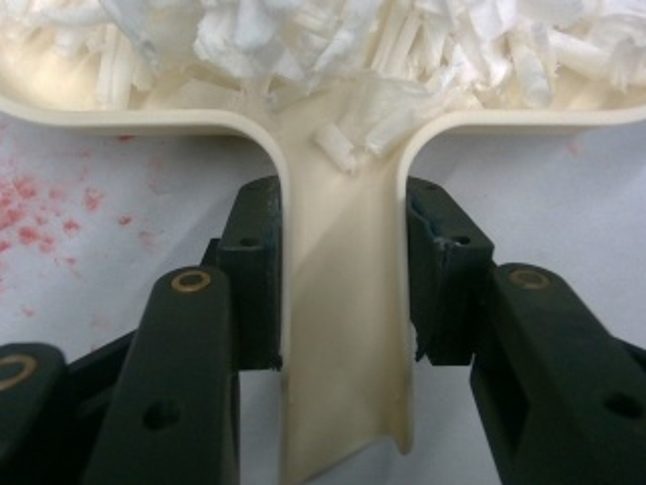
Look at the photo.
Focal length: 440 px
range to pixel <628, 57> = 0.094 m
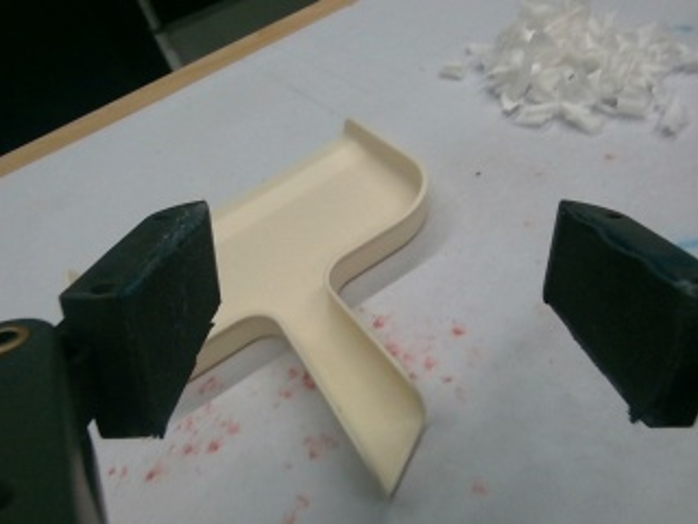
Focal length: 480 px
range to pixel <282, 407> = 0.181 m
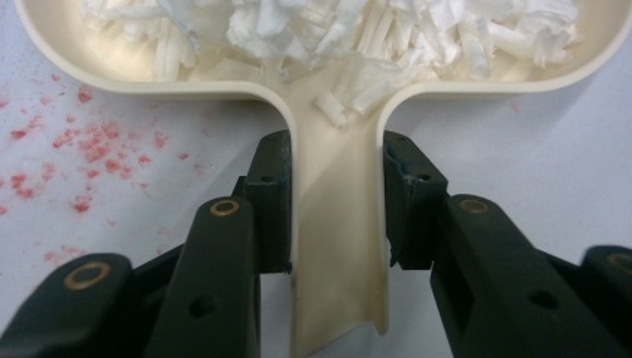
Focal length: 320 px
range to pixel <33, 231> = 0.106 m
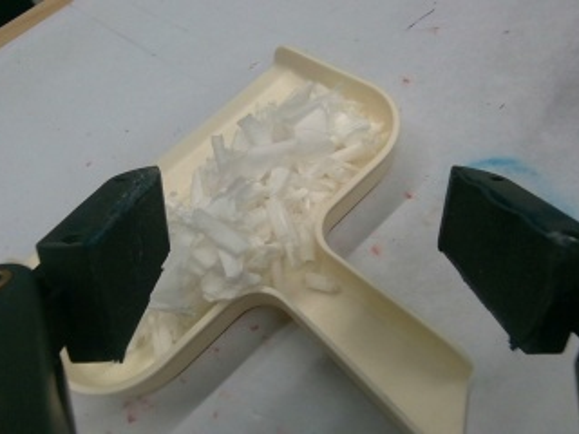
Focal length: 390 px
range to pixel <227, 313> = 0.147 m
